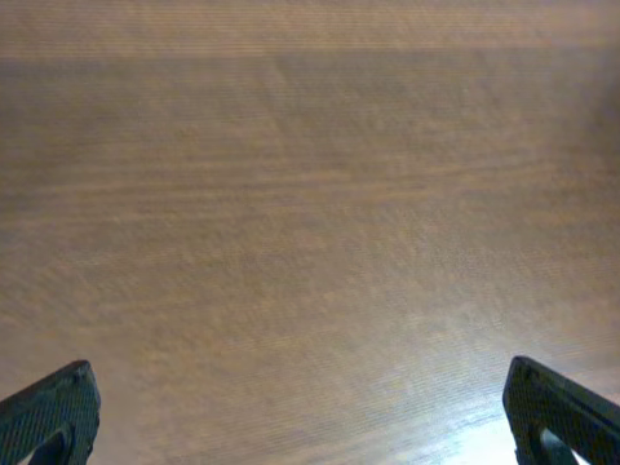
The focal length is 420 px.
From this vantage point, how far off is the surface at (410,67) in mm? Number only.
Answer: 292
Determine the distance from the surface at (545,355) to the surface at (288,288). Report lengths in mm. Number only.
Answer: 174
Are the camera and the surface at (545,355) separated by more than 500 mm?
Answer: no
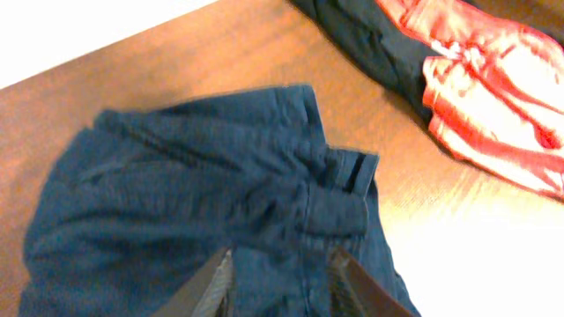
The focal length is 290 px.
From this vantage point, how far off is the surface at (284,242) in mm? Number only.
Answer: 229
Determine the distance from the surface at (63,35) to the surface at (483,202). Report lengths in mm. Number only.
Answer: 487
Are the camera and the surface at (174,151) separated by more than 400 mm?
Answer: no
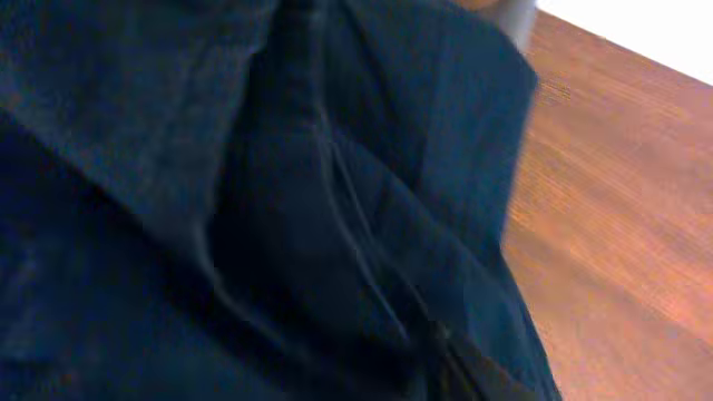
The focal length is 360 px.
From this vantage point, how far off is the surface at (664,294) in mm? Number only.
Answer: 226
Determine the distance from the surface at (560,26) to the surface at (507,247). Report lengths in mm. Number only.
Answer: 176
Are the camera and the surface at (546,62) separated by more than 200 mm?
Answer: yes
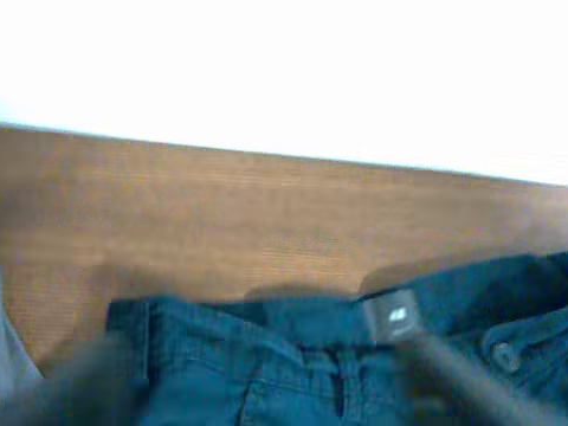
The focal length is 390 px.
From this vantage point, how far off is the surface at (152,341) in mm? Number only.
Answer: 204
Determine the distance from the surface at (247,407) to the surface at (297,247). Report lengths in mm. Number only.
Answer: 110
Are the camera and the surface at (6,168) separated by more than 300 mm?
Answer: no
